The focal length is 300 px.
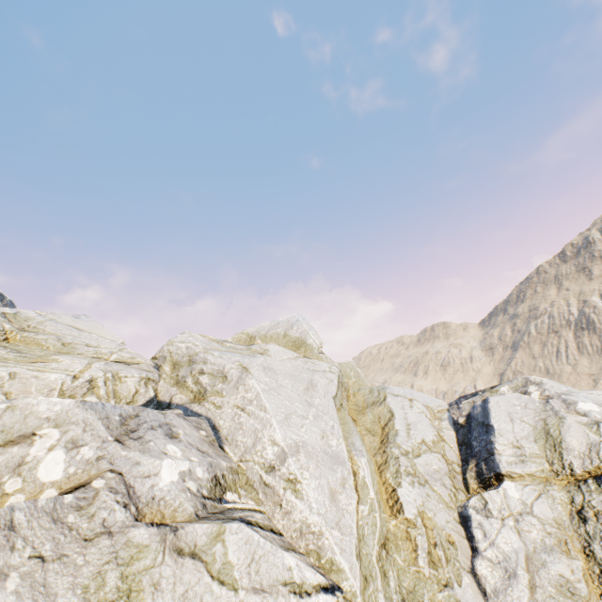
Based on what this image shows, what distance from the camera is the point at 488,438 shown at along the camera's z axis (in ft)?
32.8

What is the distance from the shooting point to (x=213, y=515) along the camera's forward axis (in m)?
6.30

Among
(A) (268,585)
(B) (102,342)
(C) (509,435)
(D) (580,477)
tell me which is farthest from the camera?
(B) (102,342)

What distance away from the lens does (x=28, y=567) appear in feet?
15.5

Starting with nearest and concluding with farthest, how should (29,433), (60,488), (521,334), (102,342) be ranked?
(60,488)
(29,433)
(102,342)
(521,334)

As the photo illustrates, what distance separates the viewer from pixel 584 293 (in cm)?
6594

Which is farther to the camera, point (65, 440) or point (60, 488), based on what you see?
point (65, 440)

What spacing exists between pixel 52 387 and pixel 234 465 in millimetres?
5654

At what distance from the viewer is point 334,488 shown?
737cm

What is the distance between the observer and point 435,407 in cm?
1316

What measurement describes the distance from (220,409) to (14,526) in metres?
4.80

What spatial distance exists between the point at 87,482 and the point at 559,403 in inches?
532

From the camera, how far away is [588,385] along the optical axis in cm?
4850

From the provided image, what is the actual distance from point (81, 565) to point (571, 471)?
37.9 feet

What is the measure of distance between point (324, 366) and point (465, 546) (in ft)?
21.8

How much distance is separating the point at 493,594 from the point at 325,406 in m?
5.71

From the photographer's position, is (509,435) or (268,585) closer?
(268,585)

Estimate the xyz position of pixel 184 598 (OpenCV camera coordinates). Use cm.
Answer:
(-196, 503, 509)

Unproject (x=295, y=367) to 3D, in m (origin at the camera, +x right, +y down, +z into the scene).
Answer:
(-0.19, 2.50, 11.33)

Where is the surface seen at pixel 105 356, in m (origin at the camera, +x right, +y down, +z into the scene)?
(-7.32, 2.06, 11.28)

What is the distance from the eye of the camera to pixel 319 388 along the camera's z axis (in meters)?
10.8

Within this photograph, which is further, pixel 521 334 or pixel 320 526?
pixel 521 334

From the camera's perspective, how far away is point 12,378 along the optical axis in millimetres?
8008
